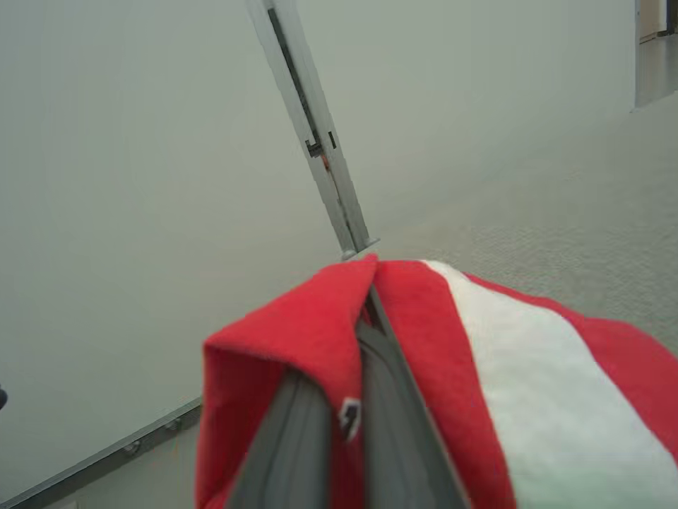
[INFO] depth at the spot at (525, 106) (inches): 32.6
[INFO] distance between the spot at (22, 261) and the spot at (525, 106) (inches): 43.5
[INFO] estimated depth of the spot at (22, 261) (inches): 23.1
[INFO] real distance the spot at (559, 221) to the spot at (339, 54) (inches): 20.0
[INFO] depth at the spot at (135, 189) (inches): 24.2
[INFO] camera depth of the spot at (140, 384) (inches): 28.8
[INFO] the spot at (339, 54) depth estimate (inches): 25.9
